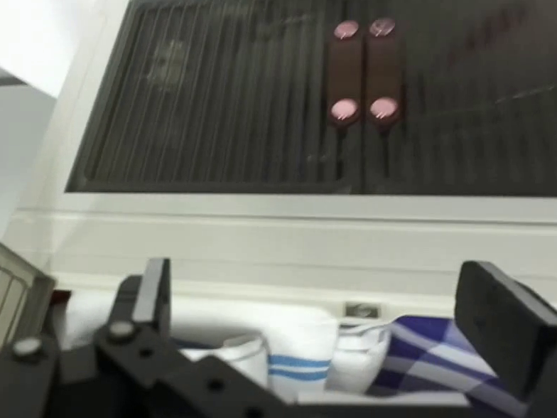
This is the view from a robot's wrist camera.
Tell me how far into the scene the point at <37, 256> sits, measured from the camera. Answer in a sentence. The z-distance from the camera to the point at <37, 256> is 31.7 centimeters.
Which is at a greater distance from the camera, the point at <485, 202> or the point at <315, 89>? Answer in a sentence. Out of the point at <485, 202> and the point at <315, 89>, the one further from the camera is the point at <315, 89>.
how far is it the point at <55, 368> to the point at <506, 16>
Answer in a sentence. A string stretched from the point at <55, 368> to the point at <506, 16> would measure 37.3 centimeters.
Tell me how far into the scene the point at <428, 76> sits, measured from the camera. Answer in a sentence. The distance from the camera to the point at <428, 76> comes out to 35.3 centimeters.
